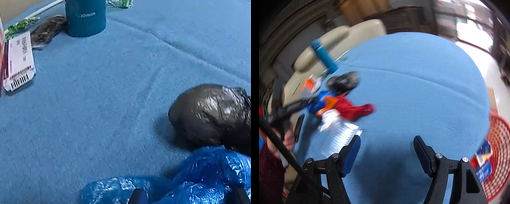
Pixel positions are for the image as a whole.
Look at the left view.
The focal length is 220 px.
How far is point x=219, y=67 from me, looking through this camera, in cm?

26.7 cm

Order the bunched black plastic bag at x=229, y=117 and the white labelled packet at x=19, y=61 by distance to the camera: which is closest?

the bunched black plastic bag

Estimate the depth separation of point x=249, y=50 relative to point x=212, y=165. (in cm)

19.6 cm

Is distance camera to the round table at x=222, y=46 smaller than 60 cm? Reply YES or NO.

YES

I'm wondering how far the round table at x=222, y=46 is from the white labelled packet at x=19, y=61. (in cm)

29.4 cm

What is the distance between the camera and point x=103, y=43, in cm?

30.5 cm

Tell me the distance between the camera and point x=9, y=132. (in cm)

20.4 cm

